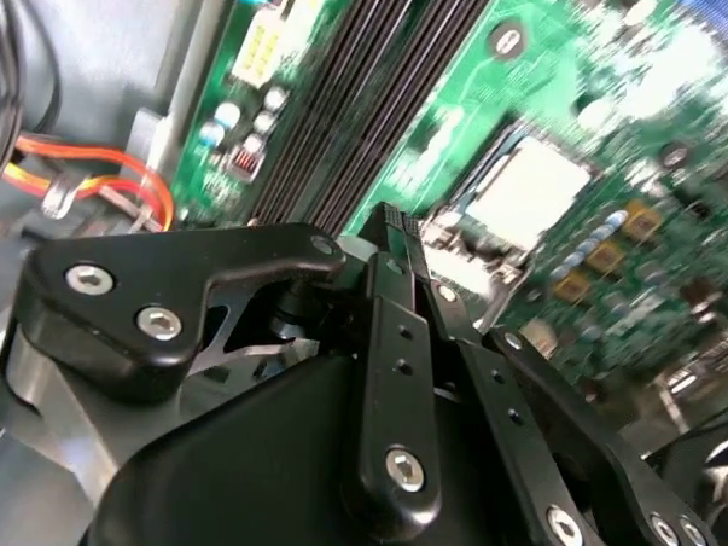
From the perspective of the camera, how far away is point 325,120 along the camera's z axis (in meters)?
0.163

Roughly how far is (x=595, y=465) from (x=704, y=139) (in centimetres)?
13.1

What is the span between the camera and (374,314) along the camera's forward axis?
93mm

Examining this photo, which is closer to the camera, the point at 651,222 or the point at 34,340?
the point at 34,340

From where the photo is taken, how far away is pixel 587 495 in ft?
0.314

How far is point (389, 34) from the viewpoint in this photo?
0.479ft

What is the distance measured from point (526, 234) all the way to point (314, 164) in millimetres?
85

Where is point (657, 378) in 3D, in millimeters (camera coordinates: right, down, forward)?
(142, 51, 230)

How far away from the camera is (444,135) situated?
0.168 metres

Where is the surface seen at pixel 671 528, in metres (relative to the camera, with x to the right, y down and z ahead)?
(0.053, 0.044, 0.082)

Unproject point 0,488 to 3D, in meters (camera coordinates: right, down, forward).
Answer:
(-0.155, 0.092, 0.203)

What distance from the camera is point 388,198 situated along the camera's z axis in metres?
0.187

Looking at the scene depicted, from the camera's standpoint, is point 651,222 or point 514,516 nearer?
point 514,516

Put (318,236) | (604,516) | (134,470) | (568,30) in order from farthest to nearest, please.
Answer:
(568,30) → (318,236) → (604,516) → (134,470)

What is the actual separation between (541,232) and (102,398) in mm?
161

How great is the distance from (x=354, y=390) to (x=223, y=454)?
0.081 feet

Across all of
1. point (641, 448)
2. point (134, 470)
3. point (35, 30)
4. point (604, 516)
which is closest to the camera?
point (134, 470)

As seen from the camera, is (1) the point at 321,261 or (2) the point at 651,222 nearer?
(1) the point at 321,261

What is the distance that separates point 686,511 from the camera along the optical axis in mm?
89

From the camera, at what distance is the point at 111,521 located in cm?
5.0

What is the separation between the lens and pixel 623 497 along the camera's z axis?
0.282ft

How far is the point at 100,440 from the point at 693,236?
210 mm

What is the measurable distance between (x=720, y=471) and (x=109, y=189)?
248 mm
